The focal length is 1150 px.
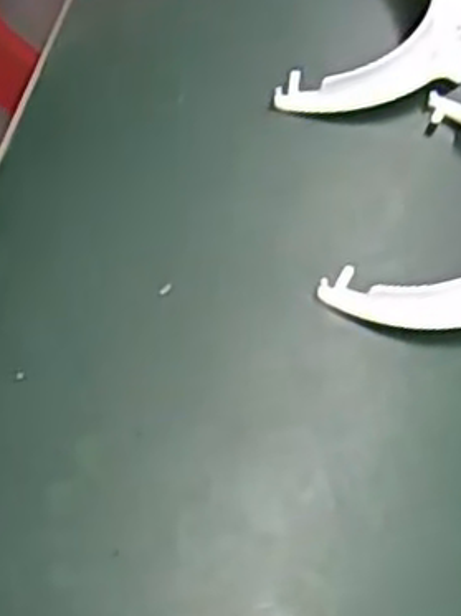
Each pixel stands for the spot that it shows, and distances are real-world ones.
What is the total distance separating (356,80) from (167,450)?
0.11 m

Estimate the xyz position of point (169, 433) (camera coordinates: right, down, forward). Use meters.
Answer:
(-0.014, 0.029, 0.267)

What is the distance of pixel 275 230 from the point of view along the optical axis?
0.955 ft

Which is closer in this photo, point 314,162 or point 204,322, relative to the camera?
point 204,322

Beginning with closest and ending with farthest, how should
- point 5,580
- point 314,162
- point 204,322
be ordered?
point 5,580
point 204,322
point 314,162

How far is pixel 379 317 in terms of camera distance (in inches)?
11.02

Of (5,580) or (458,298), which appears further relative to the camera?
(458,298)

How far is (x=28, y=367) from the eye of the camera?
26.3cm

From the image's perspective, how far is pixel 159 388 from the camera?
0.27 metres

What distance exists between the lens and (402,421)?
0.28 metres

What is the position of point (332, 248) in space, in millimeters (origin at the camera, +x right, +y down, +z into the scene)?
(25, -15, 292)

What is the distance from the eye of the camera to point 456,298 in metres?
0.28

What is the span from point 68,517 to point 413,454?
0.09 metres

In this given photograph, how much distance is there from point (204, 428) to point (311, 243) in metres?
0.06

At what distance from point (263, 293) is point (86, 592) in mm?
84

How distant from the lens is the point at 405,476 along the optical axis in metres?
0.28

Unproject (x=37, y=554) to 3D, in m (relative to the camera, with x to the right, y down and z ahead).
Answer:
(-0.042, 0.054, 0.247)

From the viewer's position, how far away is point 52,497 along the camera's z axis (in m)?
0.25

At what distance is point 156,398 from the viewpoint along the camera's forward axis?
0.881ft

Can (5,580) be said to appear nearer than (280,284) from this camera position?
Yes

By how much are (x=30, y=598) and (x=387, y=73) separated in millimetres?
161

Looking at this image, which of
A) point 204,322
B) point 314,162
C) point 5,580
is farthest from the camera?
point 314,162

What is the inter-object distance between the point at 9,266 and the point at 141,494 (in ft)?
0.20
